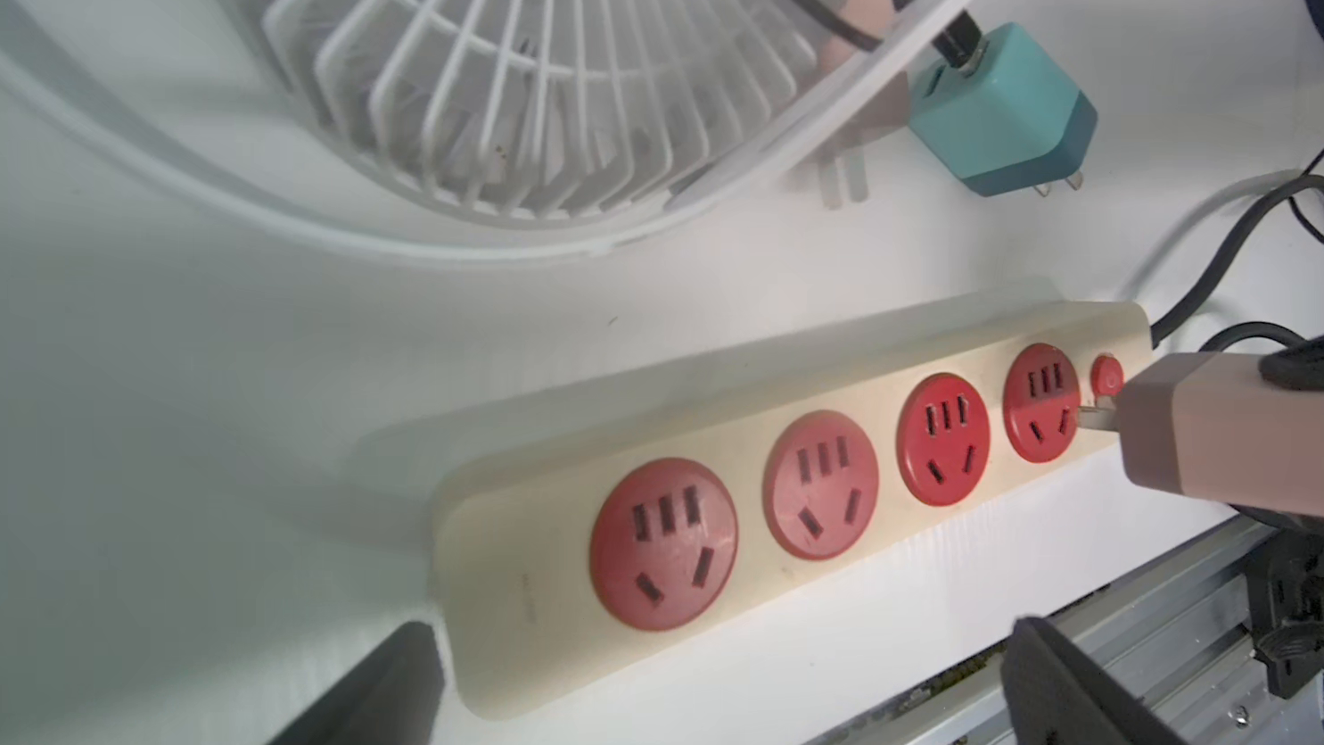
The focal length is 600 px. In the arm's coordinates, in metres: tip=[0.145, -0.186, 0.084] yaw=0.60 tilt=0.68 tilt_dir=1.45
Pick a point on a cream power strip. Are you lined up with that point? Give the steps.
Cream power strip: pixel (514, 541)
Going straight down, the gripper lands at: (623, 543)
Gap right in the image: about -0.023 m
Gap up in the image: about 0.004 m
Image right, in the arm's axes = (cos(yaw), sin(yaw)) = (cos(0.60), sin(0.60)) = (0.825, 0.565)
Image up, in the arm's axes = (-sin(yaw), cos(yaw)) = (-0.565, 0.825)
Move = gap right * image right + gap up * image up = -0.023 * (0.825, 0.565) + 0.004 * (-0.565, 0.825) = (-0.021, -0.010) m
New position = tip + move = (0.145, -0.186) + (-0.021, -0.010) = (0.124, -0.196) m
Distance to move = sqrt((-0.021)^2 + (-0.010)^2) = 0.023 m
Lined up (within 0.02 m)? 0.023 >= 0.02, so no
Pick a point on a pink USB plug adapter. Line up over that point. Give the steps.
Pink USB plug adapter: pixel (1237, 448)
Going straight down, the gripper lands at: (623, 543)
Gap right in the image: about 0.126 m
Gap up in the image: about 0.019 m
Image right, in the arm's axes = (cos(yaw), sin(yaw)) = (cos(0.60), sin(0.60)) = (0.825, 0.565)
Image up, in the arm's axes = (-sin(yaw), cos(yaw)) = (-0.565, 0.825)
Move = gap right * image right + gap up * image up = 0.126 * (0.825, 0.565) + 0.019 * (-0.565, 0.825) = (0.093, 0.087) m
New position = tip + move = (0.145, -0.186) + (0.093, 0.087) = (0.238, -0.099) m
Distance to move = sqrt(0.093^2 + 0.087^2) = 0.127 m
Lined up before the move (within 0.02 m)? 0.127 >= 0.02, so no
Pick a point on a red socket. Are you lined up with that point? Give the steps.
Red socket: pixel (1040, 400)
Going straight down, the gripper lands at: (623, 543)
Gap right in the image: about 0.143 m
Gap up in the image: about 0.022 m
Image right, in the arm's axes = (cos(yaw), sin(yaw)) = (cos(0.60), sin(0.60)) = (0.825, 0.565)
Image up, in the arm's axes = (-sin(yaw), cos(yaw)) = (-0.565, 0.825)
Move = gap right * image right + gap up * image up = 0.143 * (0.825, 0.565) + 0.022 * (-0.565, 0.825) = (0.106, 0.099) m
New position = tip + move = (0.145, -0.186) + (0.106, 0.099) = (0.251, -0.087) m
Distance to move = sqrt(0.106^2 + 0.099^2) = 0.145 m
Lined up (within 0.02 m)? 0.145 >= 0.02, so no
